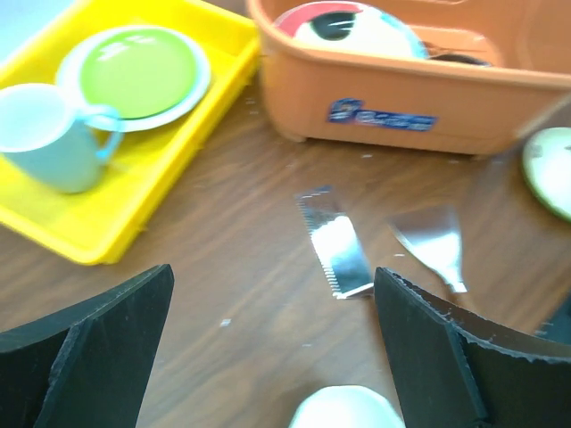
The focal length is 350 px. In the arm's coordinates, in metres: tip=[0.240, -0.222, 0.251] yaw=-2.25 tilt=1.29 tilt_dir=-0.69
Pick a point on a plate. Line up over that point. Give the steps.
Plate: at (70, 69)
Where the gripper would land: (269, 339)
Offset right in the image ≈ -0.259 m
Offset up in the image ≈ 0.313 m
Image right, in the arm's axes = (cos(yaw), sin(yaw)) = (cos(-2.25), sin(-2.25)) = (-0.628, -0.778)
Image up, in the arm's axes = (-sin(yaw), cos(yaw)) = (0.778, -0.628)
Move = offset right × image right + offset up × image up = -0.259 × (-0.628, -0.778) + 0.313 × (0.778, -0.628) = (0.406, 0.005) m
Target = tip + move = (0.240, -0.222) + (0.406, 0.005) = (0.646, -0.217) m
Length of the move = √(0.406² + 0.005²) = 0.406 m
Lined up before the move (within 0.02 m)? 0.406 ≥ 0.02, so no
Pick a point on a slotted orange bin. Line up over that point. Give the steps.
Slotted orange bin: at (483, 109)
Where the gripper would land: (269, 339)
Offset right in the image ≈ 0.216 m
Offset up in the image ≈ 0.216 m
Image right, in the arm's axes = (cos(yaw), sin(yaw)) = (cos(-2.25), sin(-2.25)) = (-0.628, -0.778)
Image up, in the arm's axes = (-sin(yaw), cos(yaw)) = (0.778, -0.628)
Move = offset right × image right + offset up × image up = 0.216 × (-0.628, -0.778) + 0.216 × (0.778, -0.628) = (0.032, -0.304) m
Target = tip + move = (0.240, -0.222) + (0.032, -0.304) = (0.272, -0.526) m
Length of the move = √(0.032² + (-0.304)²) = 0.306 m
Lined up before the move (within 0.02 m)? 0.306 ≥ 0.02, so no
